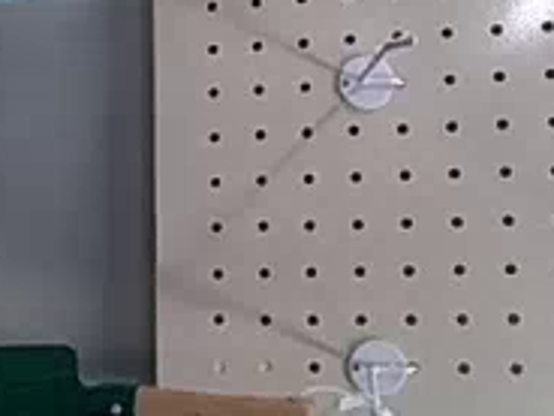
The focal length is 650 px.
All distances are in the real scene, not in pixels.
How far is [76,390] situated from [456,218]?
9.58 inches

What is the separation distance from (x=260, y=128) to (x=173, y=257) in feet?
0.326

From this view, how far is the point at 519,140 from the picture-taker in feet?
1.367

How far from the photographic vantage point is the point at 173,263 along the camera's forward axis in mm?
412

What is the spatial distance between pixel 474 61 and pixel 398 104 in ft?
0.167

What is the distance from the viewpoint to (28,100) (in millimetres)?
457

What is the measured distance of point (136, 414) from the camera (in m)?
0.319

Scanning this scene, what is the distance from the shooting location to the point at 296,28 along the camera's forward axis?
0.421 metres

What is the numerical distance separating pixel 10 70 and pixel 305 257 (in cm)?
25.5

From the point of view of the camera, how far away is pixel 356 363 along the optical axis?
0.406 m

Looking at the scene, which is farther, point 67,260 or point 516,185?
point 67,260

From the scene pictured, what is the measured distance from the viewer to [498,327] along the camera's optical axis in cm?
41.1

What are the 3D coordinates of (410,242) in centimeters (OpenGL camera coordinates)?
(7.8, -2.1, -41.3)

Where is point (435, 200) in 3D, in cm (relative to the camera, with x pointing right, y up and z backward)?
(9.3, 0.5, -41.5)

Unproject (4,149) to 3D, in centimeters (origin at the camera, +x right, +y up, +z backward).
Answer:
(-20.0, 4.3, -45.5)

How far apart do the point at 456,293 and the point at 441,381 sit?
0.052 metres

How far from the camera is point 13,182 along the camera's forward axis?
1.489 ft

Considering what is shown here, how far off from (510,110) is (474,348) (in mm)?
144

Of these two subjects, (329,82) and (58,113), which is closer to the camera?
(329,82)

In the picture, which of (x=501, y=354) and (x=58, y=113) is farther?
(x=58, y=113)

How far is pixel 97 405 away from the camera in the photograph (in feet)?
1.058
